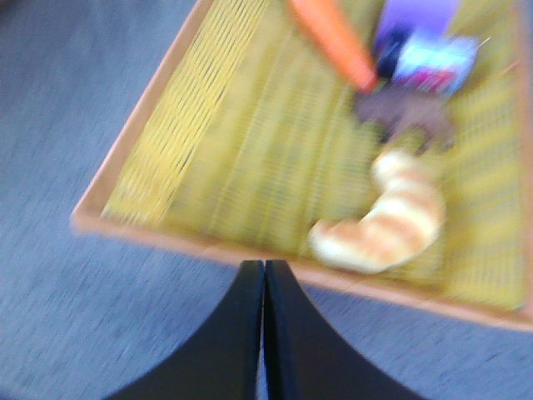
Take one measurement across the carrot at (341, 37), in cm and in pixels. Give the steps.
True size ≈ 3.4 cm
Edge pixels: (322, 50), (352, 31)
Size in the image = √((352 − 322)² + (50 − 31)²) = 36 px
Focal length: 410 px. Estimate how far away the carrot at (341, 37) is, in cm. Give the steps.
Depth = focal length × true size ÷ size in the image = 410 × 3.4 ÷ 36 = 38.7 cm
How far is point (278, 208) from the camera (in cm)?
32.9
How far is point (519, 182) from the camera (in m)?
0.292
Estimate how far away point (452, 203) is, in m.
0.336
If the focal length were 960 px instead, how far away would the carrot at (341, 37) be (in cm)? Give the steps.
Depth = focal length × true size ÷ size in the image = 960 × 3.4 ÷ 36 = 90.7 cm
